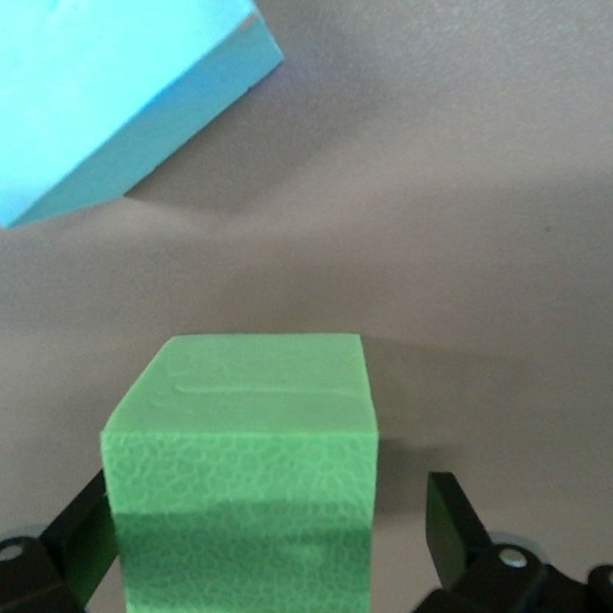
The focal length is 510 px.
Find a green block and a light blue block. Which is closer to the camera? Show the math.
Green block: at (238, 446), depth ≈ 10.4 cm
Light blue block: at (50, 94), depth ≈ 8.4 cm
Depths: 8.4 < 10.4
Closer to the camera: light blue block
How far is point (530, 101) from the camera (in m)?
0.136
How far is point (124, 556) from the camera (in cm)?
11.4
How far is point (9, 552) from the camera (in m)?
0.103
